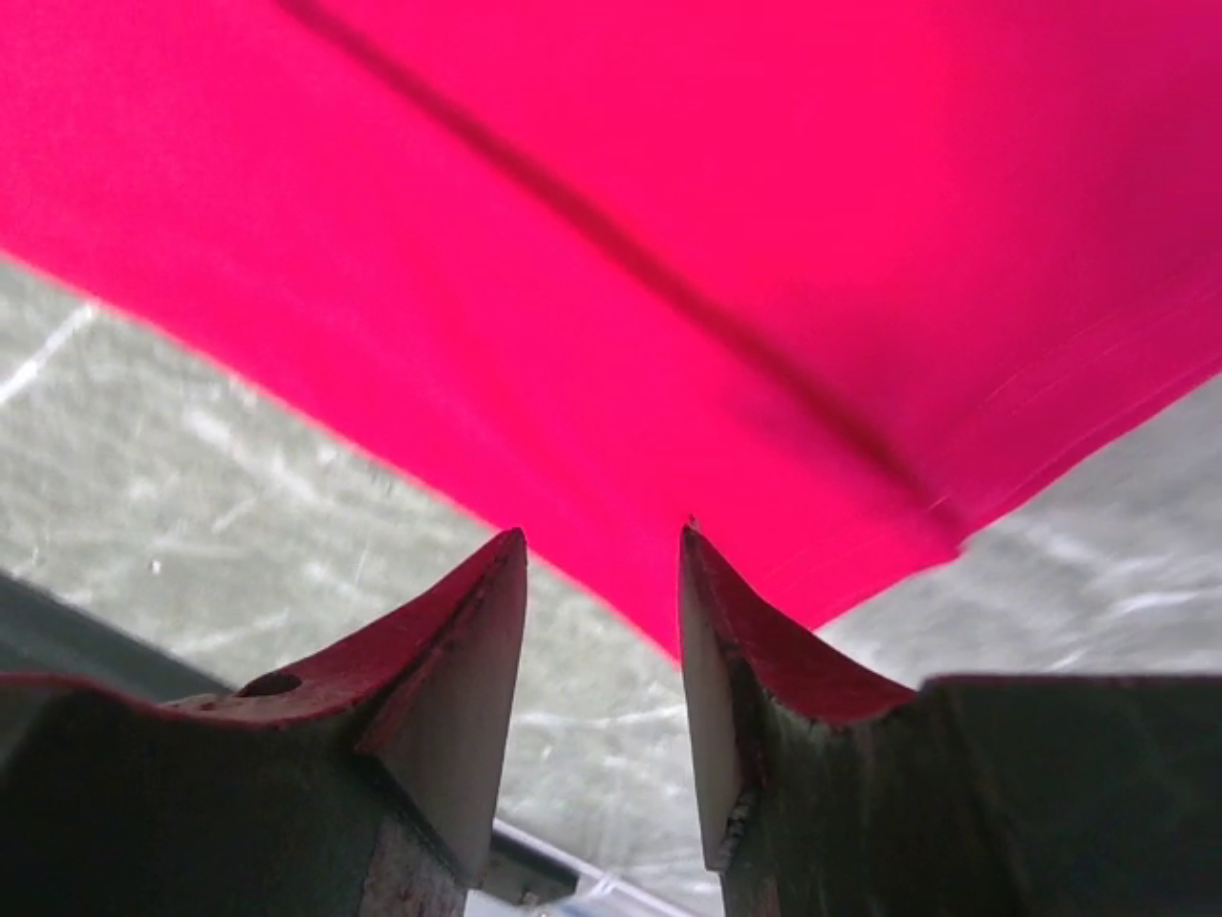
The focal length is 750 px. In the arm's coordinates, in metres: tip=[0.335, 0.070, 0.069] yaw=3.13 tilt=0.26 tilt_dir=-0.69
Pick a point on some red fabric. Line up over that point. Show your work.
Red fabric: at (808, 277)
Spot straight below the gripper: (650, 393)
Error right in the picture ≈ 0.034 m
Error up in the picture ≈ 0.034 m
Picture right, in the arm's axes = (cos(yaw), sin(yaw)) = (cos(3.13), sin(3.13)) = (-1.000, 0.012)
Picture up, in the arm's axes = (-sin(yaw), cos(yaw)) = (-0.012, -1.000)
Move = error right * picture right + error up * picture up = 0.034 * (-1.000, 0.012) + 0.034 * (-0.012, -1.000) = (-0.034, -0.034) m
Target = tip + move = (0.335, 0.070) + (-0.034, -0.034) = (0.301, 0.036) m
Length of the move = sqrt((-0.034)^2 + (-0.034)^2) = 0.048 m
Lined up before moving (within 0.02 m)? 0.048 >= 0.02, so no
